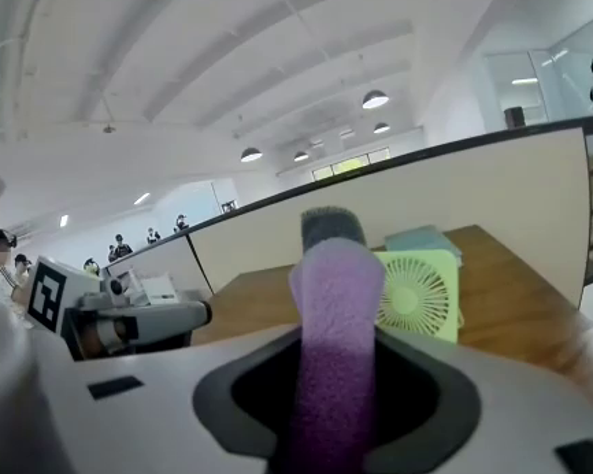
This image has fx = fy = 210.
I want to know how far the point at (373, 292) is from the camera. Round it.
Answer: 0.1 m, roughly.
how far apart the point at (202, 330) and the cloth at (330, 391)
Round it.
Answer: Straight line: 0.6 m.
What depth would a depth sensor at the camera report for the point at (497, 118)? Round it.
Answer: 1.8 m, roughly.
I need the actual distance from the point at (497, 118) to the point at (226, 174), not the on-screen one. Round it.
Answer: It comes to 6.5 m.
distance from camera to the point at (314, 43)? Round it.
Answer: Somewhere near 2.9 m.
Tell me if the cloth at (330, 391) is farther away than the point at (374, 141). (Y/N)
Answer: N
Can you estimate how far the point at (314, 43) is from the point at (373, 292)? Round it.
Answer: 4.5 m or so.
Find the depth of the point at (226, 174). Round it.
Answer: The point at (226, 174) sits about 6.0 m away.
